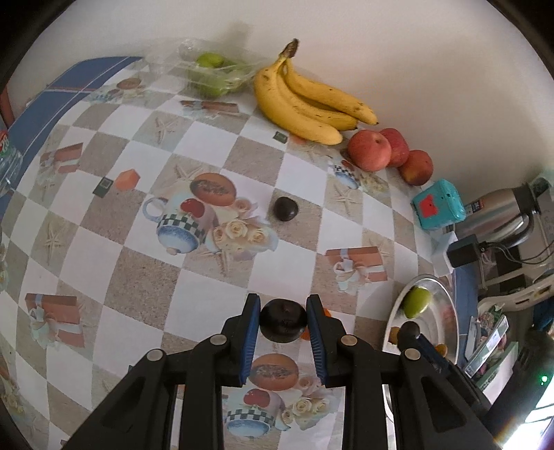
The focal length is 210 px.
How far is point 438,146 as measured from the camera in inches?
14.04

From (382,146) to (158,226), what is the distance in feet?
1.070

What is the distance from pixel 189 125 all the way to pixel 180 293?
210 mm

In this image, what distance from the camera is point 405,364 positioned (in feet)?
0.191

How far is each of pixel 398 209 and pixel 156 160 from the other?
374 mm

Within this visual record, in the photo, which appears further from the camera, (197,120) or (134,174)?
(197,120)

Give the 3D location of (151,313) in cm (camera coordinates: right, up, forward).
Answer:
(-11.5, -6.2, 15.8)

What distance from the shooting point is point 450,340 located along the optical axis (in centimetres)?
26.5

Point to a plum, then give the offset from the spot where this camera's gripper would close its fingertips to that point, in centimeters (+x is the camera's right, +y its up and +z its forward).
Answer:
(283, 320), offset (0.2, -0.7, -2.1)

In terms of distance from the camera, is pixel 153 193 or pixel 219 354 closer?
pixel 219 354

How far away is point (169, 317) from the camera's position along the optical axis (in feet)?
0.536

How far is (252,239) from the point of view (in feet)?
0.710

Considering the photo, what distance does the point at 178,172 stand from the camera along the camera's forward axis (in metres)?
0.209

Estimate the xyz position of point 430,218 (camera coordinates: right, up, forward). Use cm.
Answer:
(28.0, 4.7, 32.4)

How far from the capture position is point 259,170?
24.6 cm

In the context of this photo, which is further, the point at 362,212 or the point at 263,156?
the point at 362,212

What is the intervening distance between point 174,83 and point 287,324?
15.50 inches

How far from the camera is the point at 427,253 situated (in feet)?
1.082
